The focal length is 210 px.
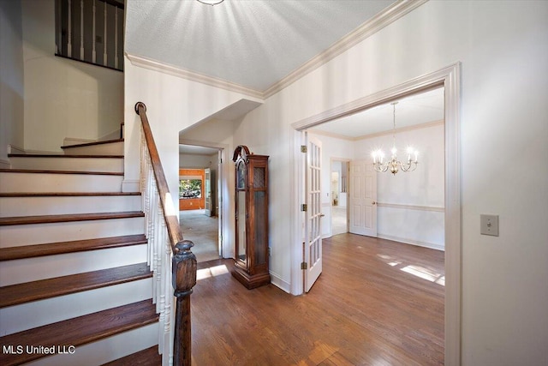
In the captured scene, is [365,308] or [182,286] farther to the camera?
[365,308]

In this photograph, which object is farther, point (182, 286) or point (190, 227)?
point (190, 227)

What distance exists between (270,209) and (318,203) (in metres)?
0.74

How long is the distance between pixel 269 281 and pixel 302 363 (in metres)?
1.38

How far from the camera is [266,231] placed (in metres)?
3.04

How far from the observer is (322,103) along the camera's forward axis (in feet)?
7.29

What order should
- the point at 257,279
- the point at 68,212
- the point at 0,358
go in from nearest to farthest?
the point at 0,358, the point at 68,212, the point at 257,279

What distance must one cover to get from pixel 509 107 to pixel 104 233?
2.86 metres

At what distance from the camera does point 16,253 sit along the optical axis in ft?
4.25

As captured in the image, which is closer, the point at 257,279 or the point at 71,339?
the point at 71,339

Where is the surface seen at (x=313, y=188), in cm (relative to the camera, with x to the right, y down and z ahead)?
(57, 7, 296)

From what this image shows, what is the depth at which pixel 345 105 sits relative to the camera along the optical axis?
1.96 m

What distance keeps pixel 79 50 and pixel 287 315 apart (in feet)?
15.0

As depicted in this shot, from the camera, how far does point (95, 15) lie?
3213 millimetres

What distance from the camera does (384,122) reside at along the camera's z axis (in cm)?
450

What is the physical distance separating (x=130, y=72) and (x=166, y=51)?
501 mm

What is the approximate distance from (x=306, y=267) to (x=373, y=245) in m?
2.84

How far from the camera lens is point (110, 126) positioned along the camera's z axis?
3070 millimetres

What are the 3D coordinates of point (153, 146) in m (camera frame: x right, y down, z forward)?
(-0.93, -0.28, 1.59)

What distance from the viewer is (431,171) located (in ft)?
15.3

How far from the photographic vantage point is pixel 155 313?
4.23ft

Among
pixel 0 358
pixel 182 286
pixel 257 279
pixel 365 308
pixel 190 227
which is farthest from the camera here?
pixel 190 227

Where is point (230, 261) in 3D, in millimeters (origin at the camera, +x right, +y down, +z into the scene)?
(-801, 1443, 3824)
